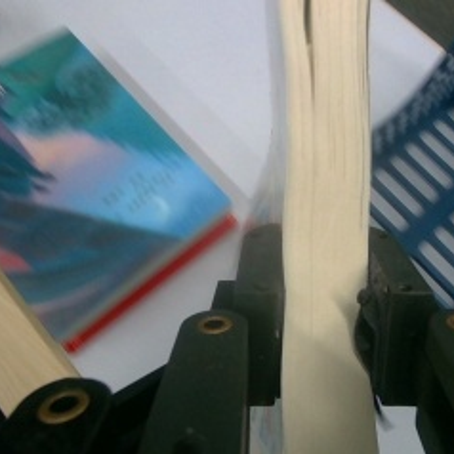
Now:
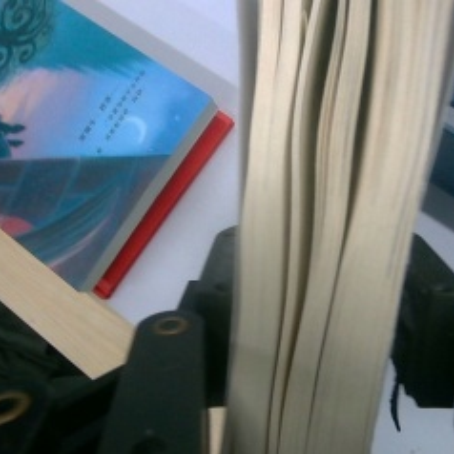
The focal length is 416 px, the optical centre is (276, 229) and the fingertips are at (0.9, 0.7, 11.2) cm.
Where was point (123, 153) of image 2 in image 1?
[141, 226]
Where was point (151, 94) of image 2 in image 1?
[180, 184]
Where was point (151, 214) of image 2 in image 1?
[147, 285]
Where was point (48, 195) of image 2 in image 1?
[55, 243]
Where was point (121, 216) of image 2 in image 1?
[120, 279]
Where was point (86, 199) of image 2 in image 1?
[92, 256]
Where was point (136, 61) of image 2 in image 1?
[174, 154]
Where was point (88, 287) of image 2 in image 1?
[64, 337]
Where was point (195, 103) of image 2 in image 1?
[215, 202]
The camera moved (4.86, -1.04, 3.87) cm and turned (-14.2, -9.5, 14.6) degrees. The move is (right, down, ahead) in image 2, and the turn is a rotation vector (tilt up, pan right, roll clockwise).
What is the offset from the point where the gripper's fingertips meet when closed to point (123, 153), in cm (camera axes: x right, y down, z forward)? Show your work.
Match in image 1: (141, 226)
Lens distortion: small
Corrected for the turn = (141, 226) rotated by (14.2, 9.5, -14.6) degrees = (202, 149)
Shift in x = 202 − 123 = 79 px
Pixels from centre = 202 − 276 = -74 px
Depth = (focal length × move right − pixels from centre × move ahead) / shift = (416 × 4.86 − (-74) × 3.87) / 79 = (2021.76 − (-286.38)) / 79 = 2308.14 / 79 = 29.2 cm
Right of the camera = (x − centre x) × depth / focal length = (123 − 276) × 29.2 / 416 = -10.7 cm
Down from the camera = (y − centre y) × depth / focal length = (153 − 229) × 29.2 / 416 = -5.3 cm
Offset = (right, down, depth) − fingertips = (-10.7, -5.3, 29.2) − (0.9, 0.7, 11.2) = (-11.6, -6.0, 18.0) cm
Between the fingers? no
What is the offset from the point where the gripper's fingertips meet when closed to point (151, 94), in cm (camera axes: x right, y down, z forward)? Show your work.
Match in image 1: (180, 184)
Lens distortion: small
Corrected for the turn = (180, 184) rotated by (14.2, 9.5, -14.6) degrees = (225, 96)
Shift in x = 225 − 151 = 74 px
Pixels from centre = 225 − 276 = -51 px
Depth = (focal length × move right − pixels from centre × move ahead) / shift = (416 × 4.86 − (-51) × 3.87) / 74 = (2021.76 − (-197.37)) / 74 = 2219.13 / 74 = 30.0 cm
Right of the camera = (x − centre x) × depth / focal length = (151 − 276) × 30.0 / 416 = -9.0 cm
Down from the camera = (y − centre y) × depth / focal length = (94 − 229) × 30.0 / 416 = -9.7 cm
Offset = (right, down, depth) − fingertips = (-9.0, -9.7, 30.0) − (0.9, 0.7, 11.2) = (-9.9, -10.4, 18.8) cm
Between the fingers? no
